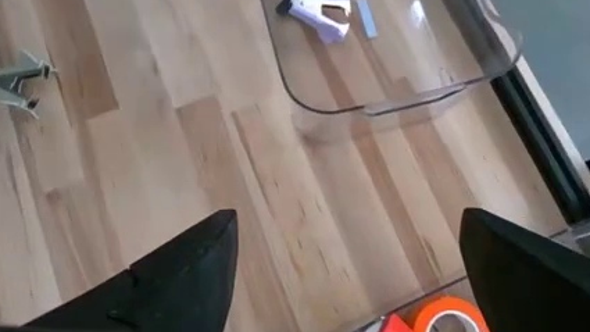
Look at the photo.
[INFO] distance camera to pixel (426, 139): 39.5 centimeters
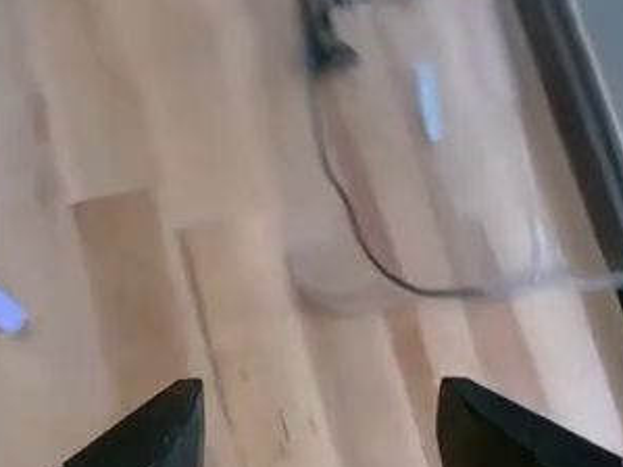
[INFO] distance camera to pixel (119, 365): 29.1 centimeters
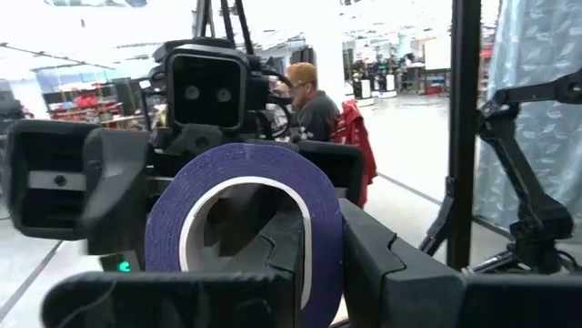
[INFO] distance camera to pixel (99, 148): 14.3 centimeters
